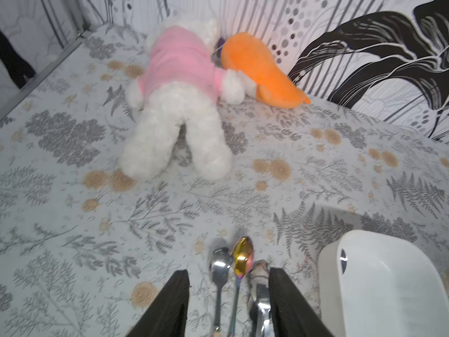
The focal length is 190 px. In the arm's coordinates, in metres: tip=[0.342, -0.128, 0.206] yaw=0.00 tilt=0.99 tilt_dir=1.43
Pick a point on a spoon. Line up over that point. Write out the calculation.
Spoon: pixel (222, 259)
Spot straight below the gripper: (196, 279)
Error right in the image ≈ 0.034 m
Error up in the image ≈ 0.024 m
Image right, in the arm's axes = (cos(yaw), sin(yaw)) = (cos(0.00), sin(0.00)) = (1.000, 0.000)
Image up, in the arm's axes = (-sin(yaw), cos(yaw)) = (0.000, 1.000)
Move = error right × image right + error up × image up = 0.034 × (1.000, 0.000) + 0.024 × (0.000, 1.000) = (0.034, 0.024) m
New position = tip + move = (0.342, -0.128) + (0.034, 0.024) = (0.376, -0.104) m
Distance to move = √(0.034² + 0.024²) = 0.042 m
Lined up before moving (within 0.02 m)? 0.042 ≥ 0.02, so no
